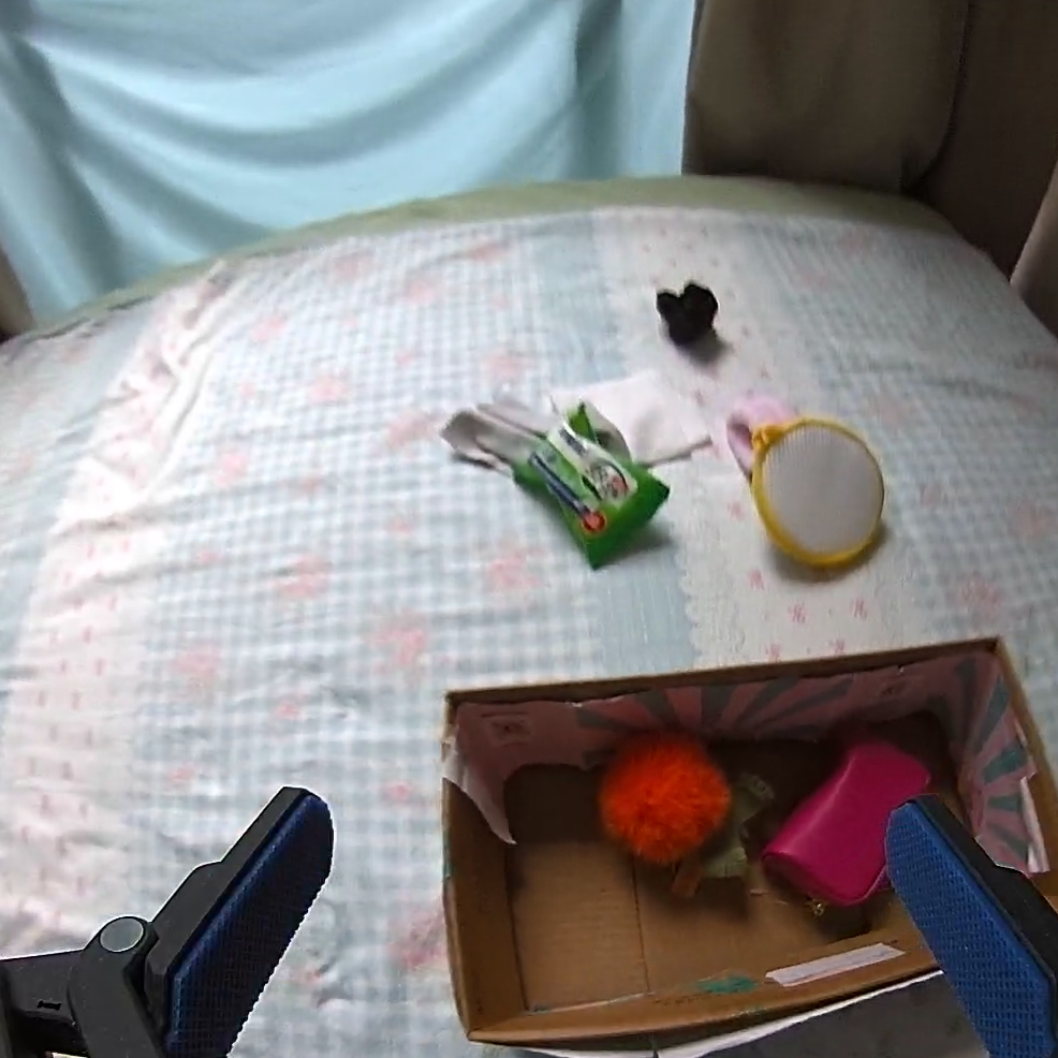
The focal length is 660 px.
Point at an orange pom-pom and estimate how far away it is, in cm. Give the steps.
Pixel: (662, 787)
Edge pixels: (617, 752), (707, 841)
Apparent size = √((707 − 617)² + (841 − 752)²) = 127 px
Actual size ≈ 6.9 cm
Depth = focal length × actual size / apparent size = 660 × 6.9 / 127 = 35.9 cm
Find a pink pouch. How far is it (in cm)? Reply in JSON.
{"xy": [828, 850], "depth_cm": 33.5}
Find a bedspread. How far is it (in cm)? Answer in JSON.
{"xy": [196, 564], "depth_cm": 46.9}
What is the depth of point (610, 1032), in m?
0.241
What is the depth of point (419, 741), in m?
0.411
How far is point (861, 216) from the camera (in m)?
0.724
